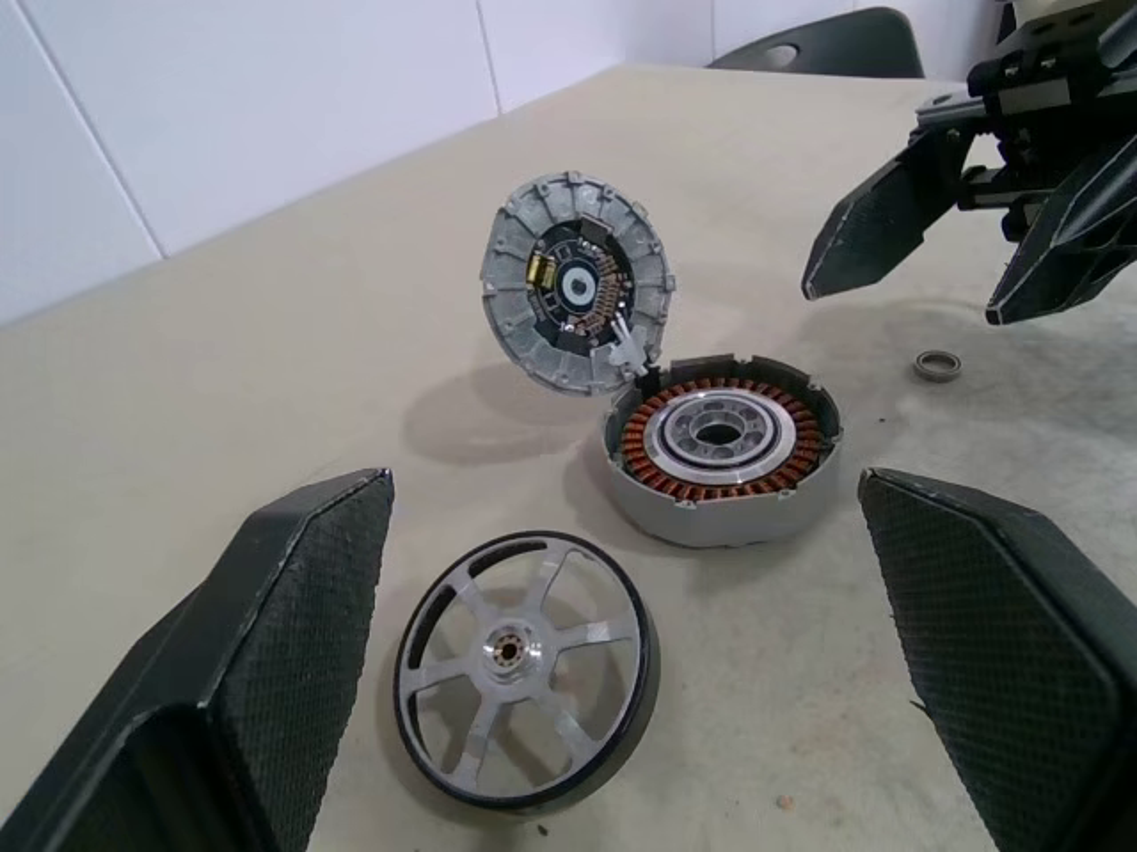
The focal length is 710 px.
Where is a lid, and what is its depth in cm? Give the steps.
Pixel: (578, 283)
Edge pixels: (553, 388), (599, 182)
Apparent span = √((599 − 553)² + (388 − 182)²) = 211 px
Real span ≈ 8.4 cm
Distance from the camera = focal length × real span / apparent span = 710 × 8.4 / 211 = 28.3 cm
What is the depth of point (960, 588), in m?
0.078
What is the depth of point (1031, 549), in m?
0.071
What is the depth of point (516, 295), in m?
0.259
